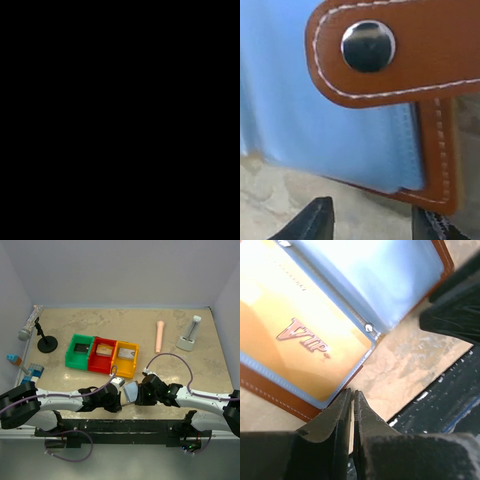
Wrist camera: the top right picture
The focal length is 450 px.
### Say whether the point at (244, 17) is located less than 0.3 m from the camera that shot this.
yes

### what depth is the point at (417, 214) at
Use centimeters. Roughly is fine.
The point at (417, 214) has a depth from the camera of 13 cm.

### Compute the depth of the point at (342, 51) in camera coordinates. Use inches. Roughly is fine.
The estimated depth of the point at (342, 51) from the camera is 4 in.

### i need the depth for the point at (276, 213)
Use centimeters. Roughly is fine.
The camera is separated from the point at (276, 213) by 18 cm.

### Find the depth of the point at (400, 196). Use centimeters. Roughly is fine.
The distance from the camera to the point at (400, 196) is 12 cm.

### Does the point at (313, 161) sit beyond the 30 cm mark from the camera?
no

